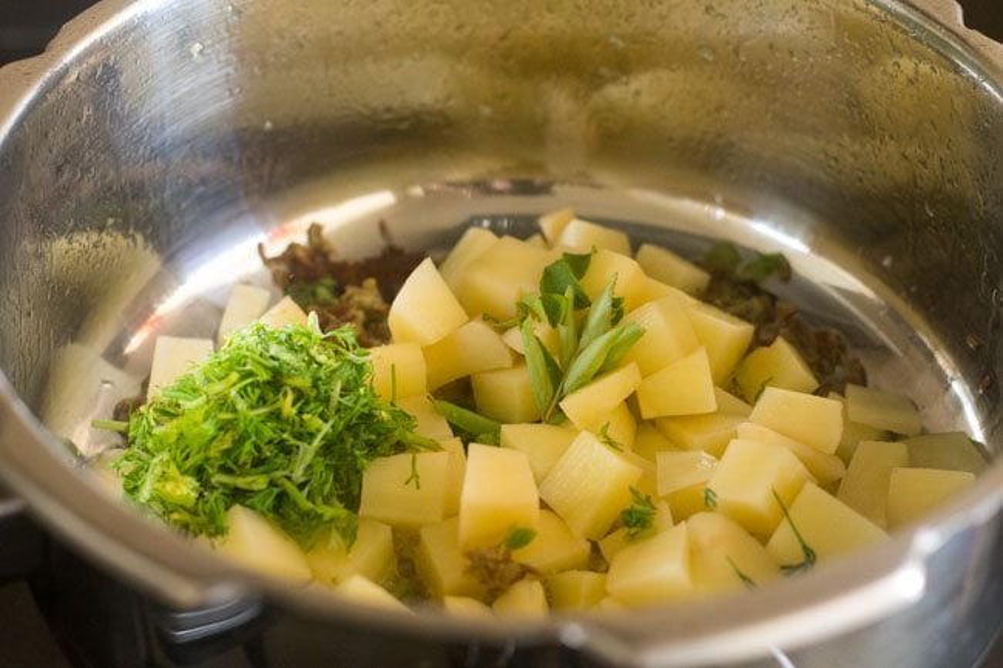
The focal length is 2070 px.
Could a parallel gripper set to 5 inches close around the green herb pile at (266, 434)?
Yep
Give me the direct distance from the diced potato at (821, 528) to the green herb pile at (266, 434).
5.1 inches
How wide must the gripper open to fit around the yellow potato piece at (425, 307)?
0.8 inches
